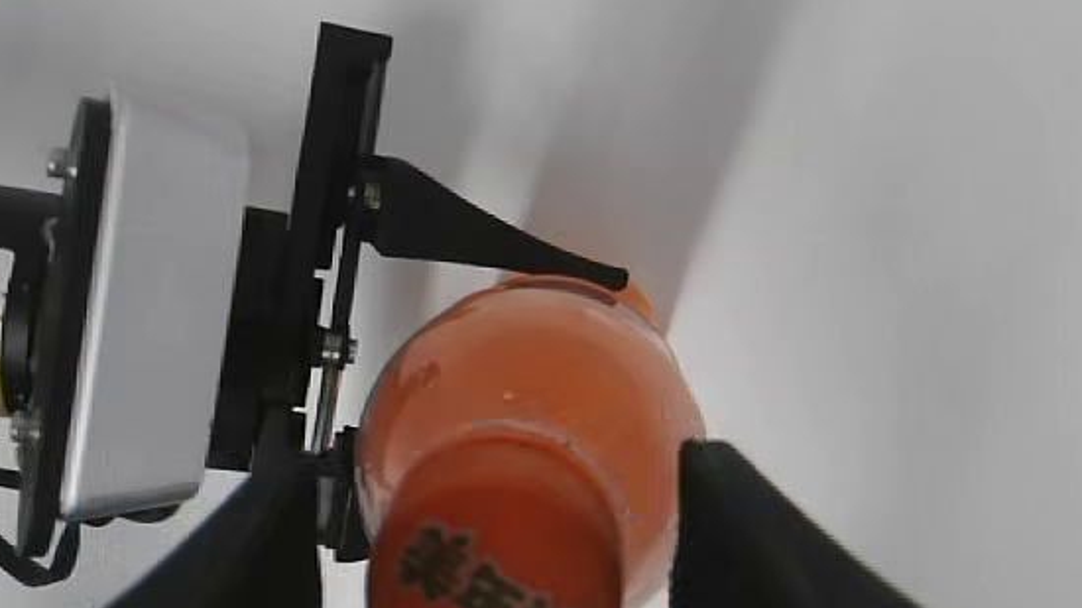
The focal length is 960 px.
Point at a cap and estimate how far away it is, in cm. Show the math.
Location: (496, 551)
Opposite edges: (368, 574), (620, 574)
Size in the image = 620 − 368 = 252 px
Physical size ≈ 2.9 cm
Depth = focal length × physical size / size in the image = 960 × 2.9 / 252 = 11.0 cm
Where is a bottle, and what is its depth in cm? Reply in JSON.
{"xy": [536, 547], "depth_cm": 10.8}
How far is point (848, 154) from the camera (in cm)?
32.0
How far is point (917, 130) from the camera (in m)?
0.32
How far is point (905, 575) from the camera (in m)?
0.33
